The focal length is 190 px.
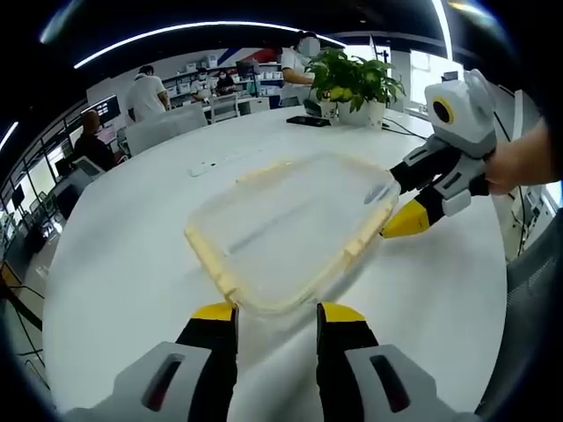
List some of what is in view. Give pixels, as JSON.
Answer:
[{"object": "clear lidded container", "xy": [294, 229]}]

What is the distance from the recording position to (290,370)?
0.101 m

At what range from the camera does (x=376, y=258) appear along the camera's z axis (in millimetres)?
171

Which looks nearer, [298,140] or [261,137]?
[298,140]

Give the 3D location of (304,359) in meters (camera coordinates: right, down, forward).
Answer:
(0.020, 0.105, 0.108)

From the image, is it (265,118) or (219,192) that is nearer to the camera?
(219,192)

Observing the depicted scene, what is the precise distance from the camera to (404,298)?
0.131m

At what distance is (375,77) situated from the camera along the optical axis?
43.9 centimetres

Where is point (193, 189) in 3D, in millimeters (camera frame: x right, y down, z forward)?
(-154, -52, 310)

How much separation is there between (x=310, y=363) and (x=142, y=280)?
193 mm

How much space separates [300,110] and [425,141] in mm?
696

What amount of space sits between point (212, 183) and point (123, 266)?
20.9 cm

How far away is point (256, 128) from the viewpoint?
61.7 centimetres

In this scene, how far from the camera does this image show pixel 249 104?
9.182 feet

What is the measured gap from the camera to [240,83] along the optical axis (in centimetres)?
388.1

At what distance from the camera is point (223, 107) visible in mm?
2579

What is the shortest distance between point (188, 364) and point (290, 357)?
0.305 feet

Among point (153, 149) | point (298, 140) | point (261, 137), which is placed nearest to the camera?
point (298, 140)
